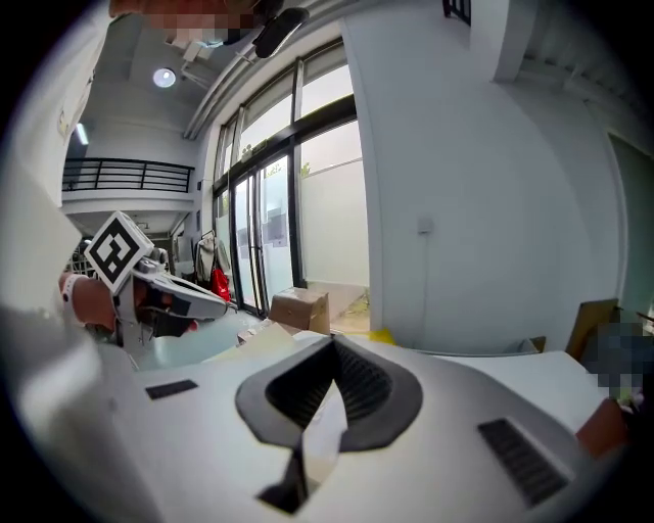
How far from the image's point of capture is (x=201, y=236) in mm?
2611

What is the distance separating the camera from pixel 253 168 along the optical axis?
2.075m

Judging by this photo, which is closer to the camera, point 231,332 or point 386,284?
point 386,284

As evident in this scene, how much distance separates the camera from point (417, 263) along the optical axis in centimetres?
90.4

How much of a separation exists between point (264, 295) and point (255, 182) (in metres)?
1.733

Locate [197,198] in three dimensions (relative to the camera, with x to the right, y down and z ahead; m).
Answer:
(-3.199, -1.479, 2.890)

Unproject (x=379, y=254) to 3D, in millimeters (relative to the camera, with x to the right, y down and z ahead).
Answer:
(330, -35, 1018)

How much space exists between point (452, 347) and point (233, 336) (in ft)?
8.086

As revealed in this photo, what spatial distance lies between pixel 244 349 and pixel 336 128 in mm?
2014

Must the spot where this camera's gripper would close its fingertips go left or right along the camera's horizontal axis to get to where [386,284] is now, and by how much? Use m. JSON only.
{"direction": "right", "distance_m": 0.390}

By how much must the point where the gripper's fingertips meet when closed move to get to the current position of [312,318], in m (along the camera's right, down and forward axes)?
(-0.144, 0.419, 1.096)

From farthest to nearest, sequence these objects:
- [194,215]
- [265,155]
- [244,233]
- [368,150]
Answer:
1. [194,215]
2. [244,233]
3. [265,155]
4. [368,150]

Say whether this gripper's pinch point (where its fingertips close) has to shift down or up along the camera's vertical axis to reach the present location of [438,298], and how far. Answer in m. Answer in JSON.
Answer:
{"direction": "down", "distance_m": 0.193}

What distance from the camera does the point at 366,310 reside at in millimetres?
1406

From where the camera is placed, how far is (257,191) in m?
2.079

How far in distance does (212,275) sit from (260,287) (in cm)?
94.1

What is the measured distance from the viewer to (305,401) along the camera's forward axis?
0.234ft

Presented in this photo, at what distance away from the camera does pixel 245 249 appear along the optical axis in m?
2.393

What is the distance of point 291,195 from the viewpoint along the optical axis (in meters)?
1.688

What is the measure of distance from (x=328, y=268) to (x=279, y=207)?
1033mm

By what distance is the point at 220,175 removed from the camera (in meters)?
2.915

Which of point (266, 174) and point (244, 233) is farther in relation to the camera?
point (244, 233)

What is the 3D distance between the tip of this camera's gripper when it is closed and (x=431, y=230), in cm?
99.1

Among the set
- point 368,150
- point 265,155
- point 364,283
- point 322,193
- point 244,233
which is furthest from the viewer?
point 244,233

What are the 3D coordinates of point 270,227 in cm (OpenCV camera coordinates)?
(-82.6, -44.9, 200.4)

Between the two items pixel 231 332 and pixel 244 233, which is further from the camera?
pixel 244 233

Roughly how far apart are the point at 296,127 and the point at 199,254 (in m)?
2.415
